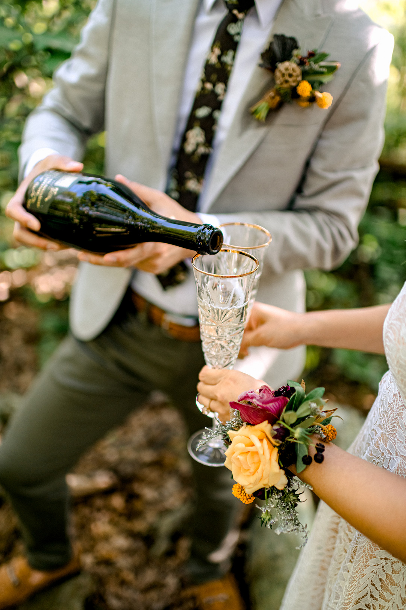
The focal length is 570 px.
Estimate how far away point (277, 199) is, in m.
0.873
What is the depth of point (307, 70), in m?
0.744
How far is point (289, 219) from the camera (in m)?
0.829
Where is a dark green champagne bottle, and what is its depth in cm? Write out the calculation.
Location: (108, 215)
Edges: (25, 195), (221, 244)
Size in the image = sqrt((221 - 25)^2 + (244 - 195)^2) = 202 px
Real size: about 25.2 cm
Depth = focal length * real size / size in the image = 570 * 25.2 / 202 = 71.1 cm
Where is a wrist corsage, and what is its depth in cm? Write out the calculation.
Location: (275, 448)
Edges: (264, 525), (288, 381)
Size in the image = sqrt((288 - 264)^2 + (525 - 381)^2) = 146 px
Real size: about 13.2 cm
Depth = focal length * real size / size in the image = 570 * 13.2 / 146 = 51.5 cm
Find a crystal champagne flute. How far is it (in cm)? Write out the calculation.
Location: (220, 325)
Edges: (206, 464), (229, 248)
Size in the image = sqrt((229 - 206)^2 + (464 - 248)^2) = 217 px
Real size: about 23.7 cm
Depth = focal length * real size / size in the image = 570 * 23.7 / 217 = 62.3 cm
